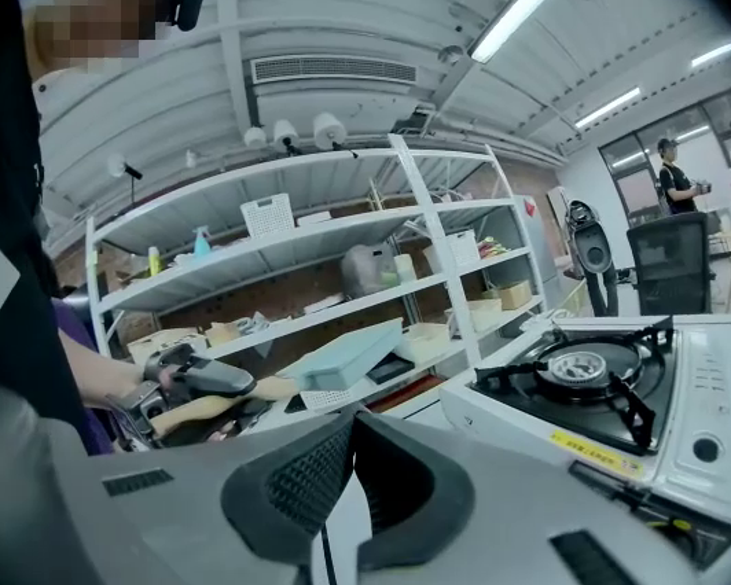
pixel x=504, y=301 z distance from camera:
139 cm.
camera-to-pixel x=283, y=298 distance:
148 cm.
range to pixel x=422, y=128:
186 cm.
depth order pixel x=429, y=275 vs pixel x=243, y=357 - farther:
Pixel x=429, y=275.
depth offset pixel x=308, y=243 relative to pixel x=208, y=405:
100 cm.
